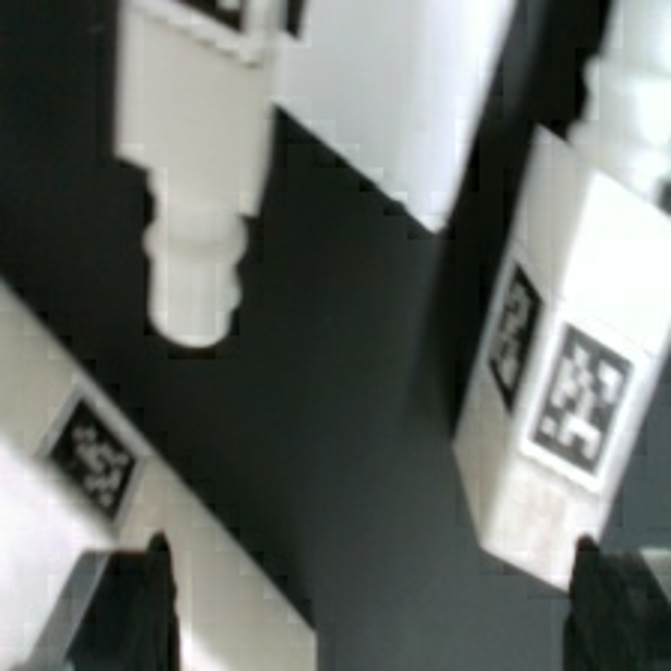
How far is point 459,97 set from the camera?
0.135 metres

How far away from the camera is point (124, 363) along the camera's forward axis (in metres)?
0.151

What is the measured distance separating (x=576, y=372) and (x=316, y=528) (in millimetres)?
89

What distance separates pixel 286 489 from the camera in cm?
16.3

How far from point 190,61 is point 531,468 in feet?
0.338

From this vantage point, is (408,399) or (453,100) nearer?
(453,100)

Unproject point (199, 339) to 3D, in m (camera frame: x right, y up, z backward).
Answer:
(-0.037, -0.001, -0.125)

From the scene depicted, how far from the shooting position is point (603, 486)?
129 mm

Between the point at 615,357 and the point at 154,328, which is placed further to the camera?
the point at 154,328

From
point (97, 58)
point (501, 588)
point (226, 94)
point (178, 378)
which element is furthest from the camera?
point (501, 588)

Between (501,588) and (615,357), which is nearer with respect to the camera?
(615,357)

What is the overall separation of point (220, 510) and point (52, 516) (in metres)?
0.053

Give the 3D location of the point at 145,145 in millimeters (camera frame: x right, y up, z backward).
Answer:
(-44, 24, -108)

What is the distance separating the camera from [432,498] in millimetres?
165

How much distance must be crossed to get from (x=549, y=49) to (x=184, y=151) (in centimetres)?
10.0

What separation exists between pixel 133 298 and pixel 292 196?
0.173ft

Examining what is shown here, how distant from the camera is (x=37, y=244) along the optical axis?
0.467 feet

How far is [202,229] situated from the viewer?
0.119 meters

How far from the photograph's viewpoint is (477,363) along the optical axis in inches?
6.04

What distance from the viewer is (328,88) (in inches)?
5.25

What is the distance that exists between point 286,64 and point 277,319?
0.143ft

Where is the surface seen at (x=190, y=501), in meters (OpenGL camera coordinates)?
(-0.051, -0.033, -0.160)

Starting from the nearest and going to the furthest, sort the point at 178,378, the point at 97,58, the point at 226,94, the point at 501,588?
the point at 226,94
the point at 97,58
the point at 178,378
the point at 501,588
